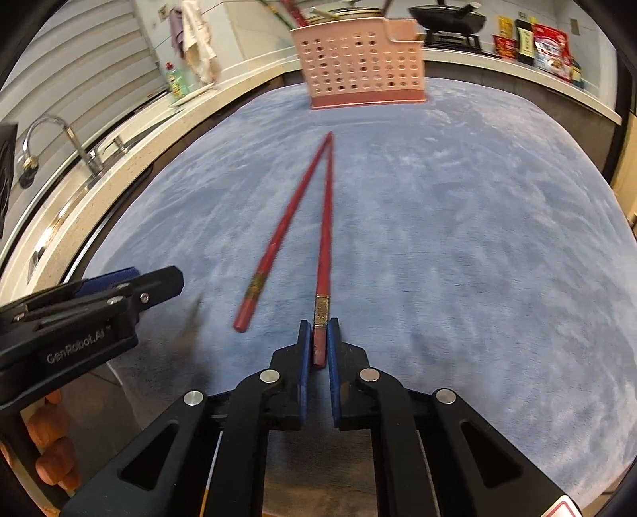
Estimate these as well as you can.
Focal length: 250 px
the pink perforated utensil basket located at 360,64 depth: 25.8 cm
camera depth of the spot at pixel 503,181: 16.3 cm
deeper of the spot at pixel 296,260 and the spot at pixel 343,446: The spot at pixel 296,260
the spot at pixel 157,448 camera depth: 4.4 cm
